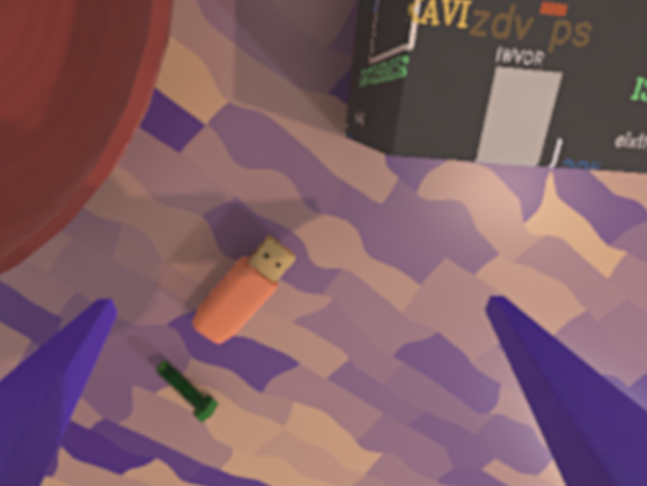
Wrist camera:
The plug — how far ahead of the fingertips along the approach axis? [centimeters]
approximately 3.2 cm
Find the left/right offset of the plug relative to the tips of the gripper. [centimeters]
2.1 cm to the left
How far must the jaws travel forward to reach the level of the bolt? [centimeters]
approximately 2.1 cm
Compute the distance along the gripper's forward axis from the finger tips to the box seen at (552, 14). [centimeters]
approximately 2.1 cm
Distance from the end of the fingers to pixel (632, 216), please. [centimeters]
approximately 14.1 cm
